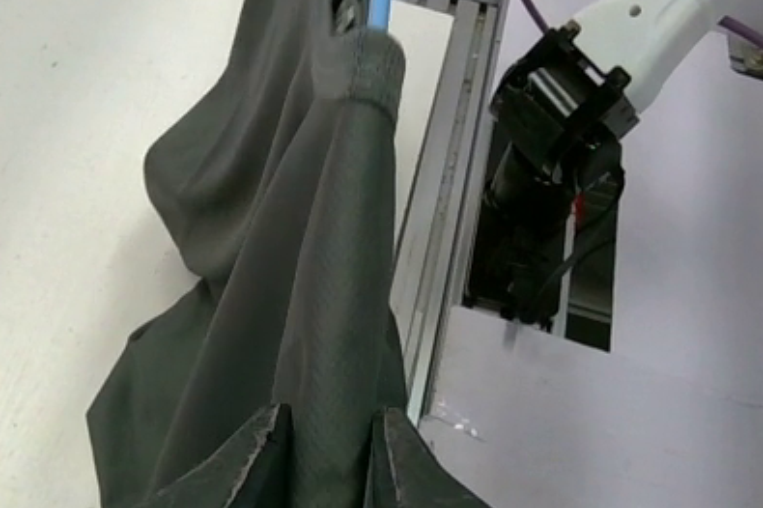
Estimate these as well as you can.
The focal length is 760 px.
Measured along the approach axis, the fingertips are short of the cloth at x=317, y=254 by 24 mm.
